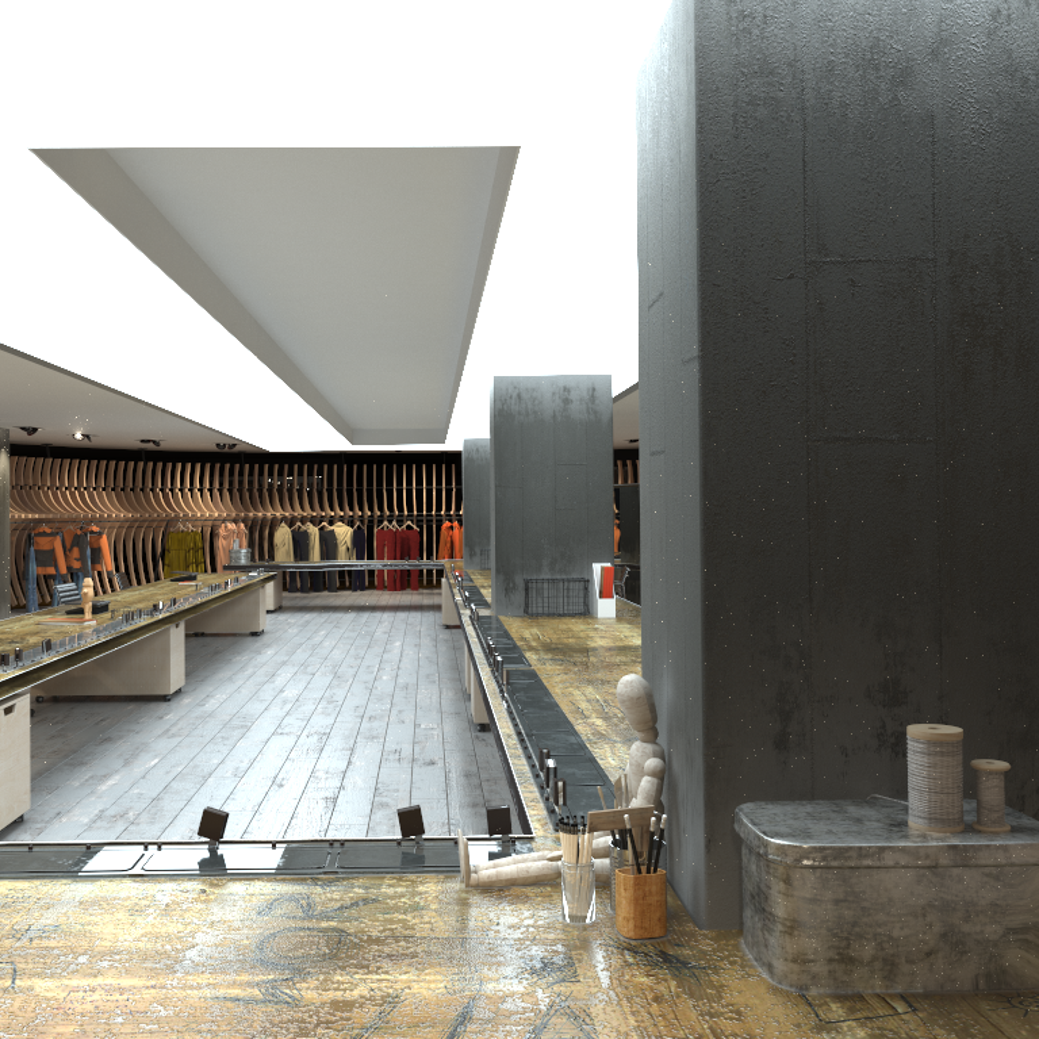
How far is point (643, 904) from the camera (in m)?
2.132
